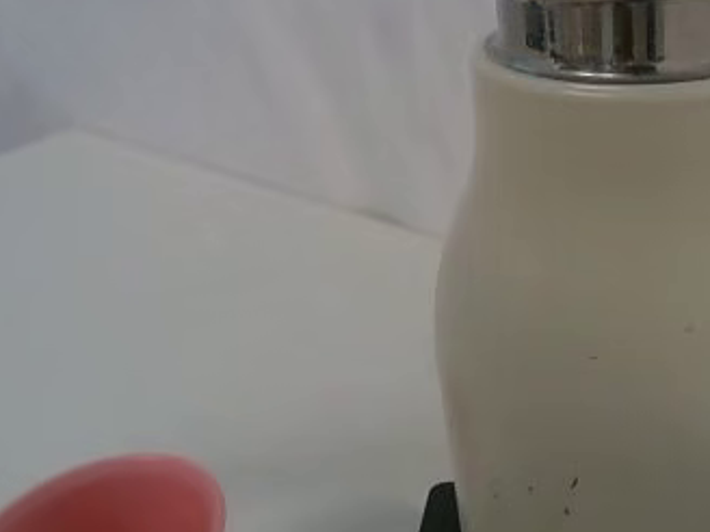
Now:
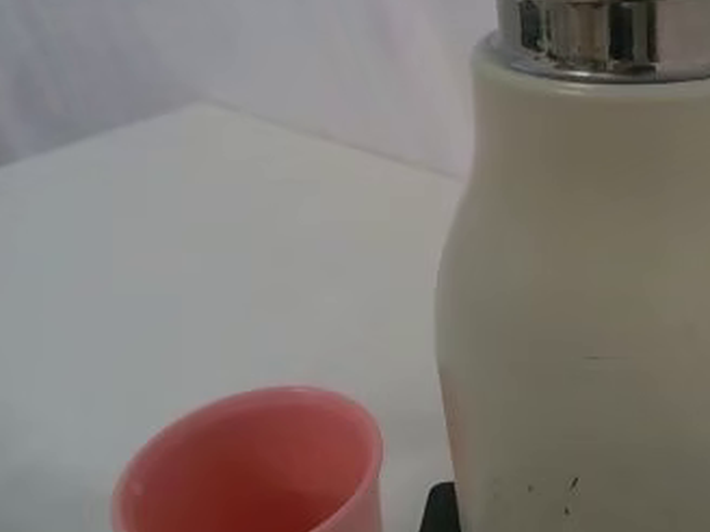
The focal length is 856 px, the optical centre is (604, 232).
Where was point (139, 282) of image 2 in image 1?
out of view
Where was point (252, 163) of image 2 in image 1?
[114, 197]
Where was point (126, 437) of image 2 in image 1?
out of view
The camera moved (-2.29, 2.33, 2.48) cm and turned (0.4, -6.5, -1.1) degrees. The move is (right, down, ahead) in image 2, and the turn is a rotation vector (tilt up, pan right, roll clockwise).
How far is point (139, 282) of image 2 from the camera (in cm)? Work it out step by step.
Same point in image 1: out of view, so can't triangulate
Depth ≈ 47.8 cm
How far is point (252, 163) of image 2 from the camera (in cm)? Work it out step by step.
Same point in image 1: (114, 197)
Lens distortion: small
With the camera's turn undone = (114, 197) rotated by (-0.4, 6.5, 1.1) degrees = (236, 197)
Disparity in y = 197 - 163 = 34 px
Pixels from centre = 197 - 232 = -35 px
Depth = (focal length * move down - pixels from centre * move ahead) / disparity = (856 * 2.33 - (-35) * 2.48) / 34 = (1994.48 - (-86.8)) / 34 = 2081.28 / 34 = 61.2 cm
